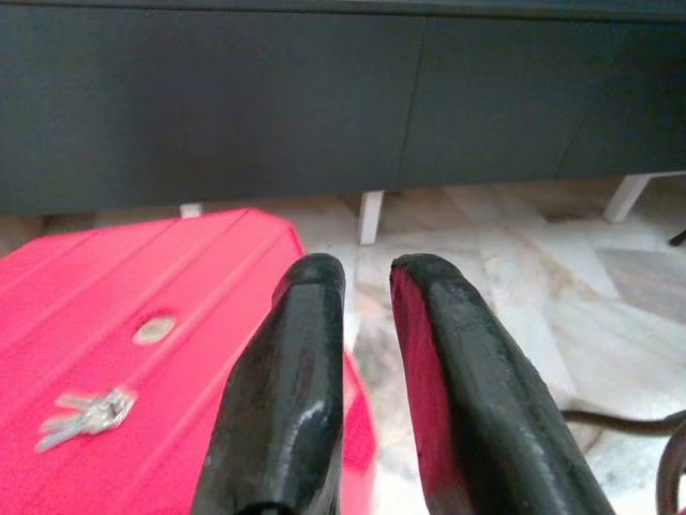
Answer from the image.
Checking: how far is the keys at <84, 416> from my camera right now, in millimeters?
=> 250 mm from the camera.
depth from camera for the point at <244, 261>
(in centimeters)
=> It's roughly 36.2 cm from the lens.
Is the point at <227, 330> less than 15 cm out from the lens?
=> No.
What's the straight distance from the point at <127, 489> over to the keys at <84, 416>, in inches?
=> It comes to 2.1 in.
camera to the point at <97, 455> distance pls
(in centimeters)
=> That's 23.7 cm.
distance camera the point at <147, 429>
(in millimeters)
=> 249 mm from the camera.
